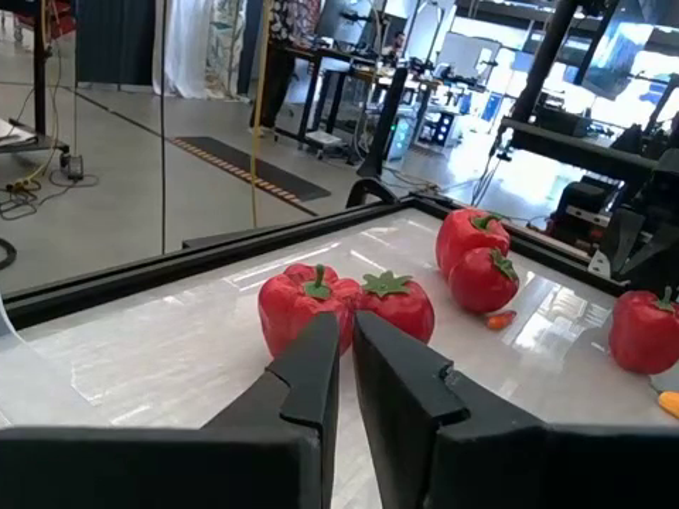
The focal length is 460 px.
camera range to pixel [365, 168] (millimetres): 4169
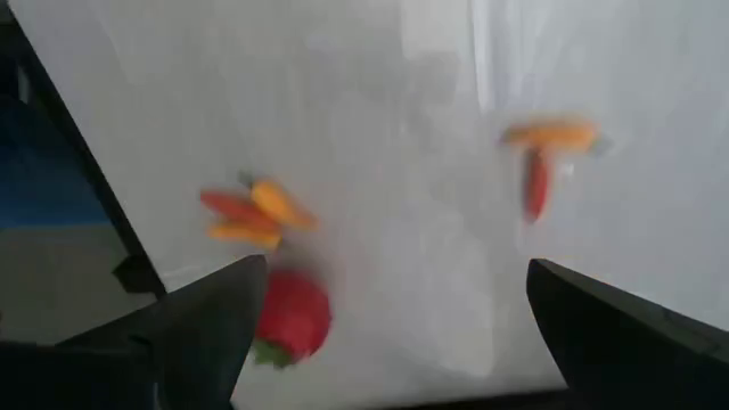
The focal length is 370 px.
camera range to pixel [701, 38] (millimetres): 219
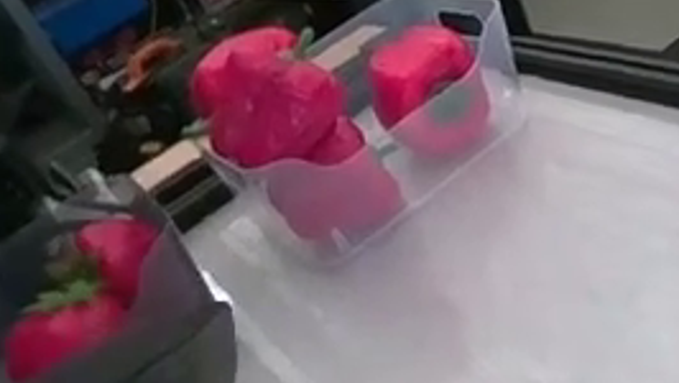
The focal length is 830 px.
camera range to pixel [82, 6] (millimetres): 3824
